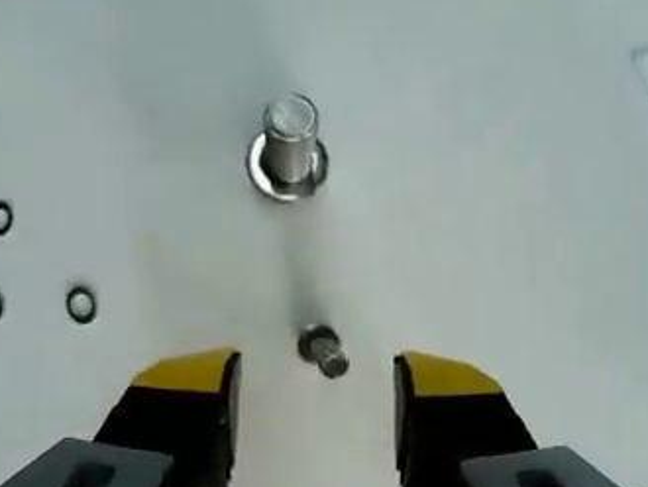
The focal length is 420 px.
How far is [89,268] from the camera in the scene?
7.07 inches

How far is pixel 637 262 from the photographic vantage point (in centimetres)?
21.1

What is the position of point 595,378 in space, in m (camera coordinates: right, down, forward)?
(0.158, 0.085, 0.199)

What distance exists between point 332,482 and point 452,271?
0.118m

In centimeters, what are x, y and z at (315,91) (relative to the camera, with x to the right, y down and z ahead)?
(-0.4, -7.7, 20.2)

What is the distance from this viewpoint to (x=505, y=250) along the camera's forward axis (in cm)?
20.1

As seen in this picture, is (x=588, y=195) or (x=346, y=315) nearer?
(x=346, y=315)

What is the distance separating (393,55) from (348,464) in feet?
0.695

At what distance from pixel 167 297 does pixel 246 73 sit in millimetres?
119

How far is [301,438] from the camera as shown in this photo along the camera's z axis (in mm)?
180

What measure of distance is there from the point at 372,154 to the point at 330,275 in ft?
0.205

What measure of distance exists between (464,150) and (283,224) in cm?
10.1

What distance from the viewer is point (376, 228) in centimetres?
19.6

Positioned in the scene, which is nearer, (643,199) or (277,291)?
(277,291)

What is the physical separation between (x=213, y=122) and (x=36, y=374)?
0.528 feet

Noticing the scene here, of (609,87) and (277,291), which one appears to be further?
(609,87)

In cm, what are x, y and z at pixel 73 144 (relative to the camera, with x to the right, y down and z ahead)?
(-13.1, -4.8, 18.5)

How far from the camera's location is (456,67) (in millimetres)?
213

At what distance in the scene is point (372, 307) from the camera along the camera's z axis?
0.191 metres

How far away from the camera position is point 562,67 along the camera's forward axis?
0.223m

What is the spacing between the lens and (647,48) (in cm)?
24.0
